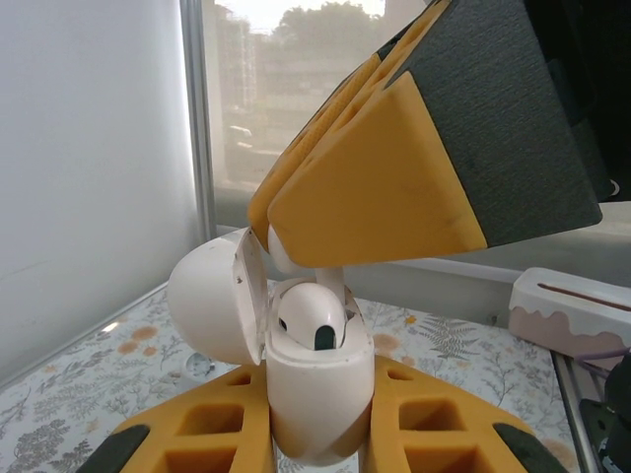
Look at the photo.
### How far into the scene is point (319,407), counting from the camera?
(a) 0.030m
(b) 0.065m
b

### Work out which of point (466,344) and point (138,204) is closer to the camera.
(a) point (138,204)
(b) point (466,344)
b

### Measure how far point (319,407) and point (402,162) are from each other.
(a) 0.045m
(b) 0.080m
a

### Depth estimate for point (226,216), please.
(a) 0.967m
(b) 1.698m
a

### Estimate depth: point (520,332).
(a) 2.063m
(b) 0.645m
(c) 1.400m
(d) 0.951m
b

